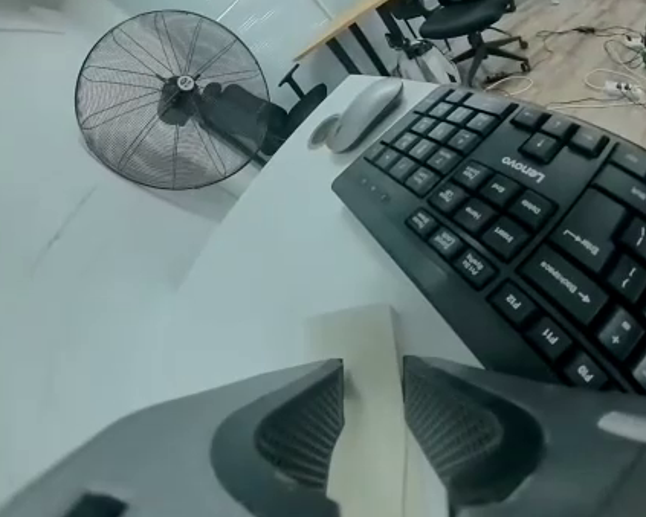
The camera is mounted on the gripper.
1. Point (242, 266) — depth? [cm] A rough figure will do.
It's 31 centimetres away.
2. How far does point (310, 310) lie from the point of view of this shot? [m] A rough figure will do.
Approximately 0.18 metres.
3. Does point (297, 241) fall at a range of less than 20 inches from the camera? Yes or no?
yes
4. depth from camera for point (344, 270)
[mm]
It's roughly 174 millimetres from the lens.
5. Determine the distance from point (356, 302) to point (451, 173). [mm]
approx 103 millimetres
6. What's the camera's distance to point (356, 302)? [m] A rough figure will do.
0.15 metres or so.
